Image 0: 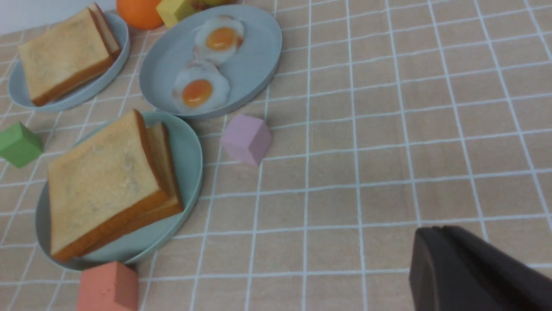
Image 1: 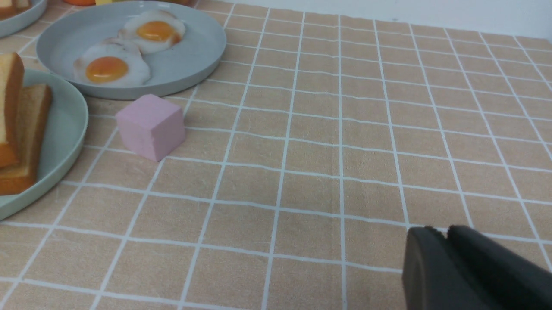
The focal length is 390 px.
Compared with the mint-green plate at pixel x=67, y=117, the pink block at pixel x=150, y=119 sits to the right in the photo.
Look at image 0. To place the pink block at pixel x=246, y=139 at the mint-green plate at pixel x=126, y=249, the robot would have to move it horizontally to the left in the image.
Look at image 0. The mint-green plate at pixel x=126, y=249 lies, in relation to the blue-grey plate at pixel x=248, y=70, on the left side of it in the image.
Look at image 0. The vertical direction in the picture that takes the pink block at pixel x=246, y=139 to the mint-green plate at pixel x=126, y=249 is down.
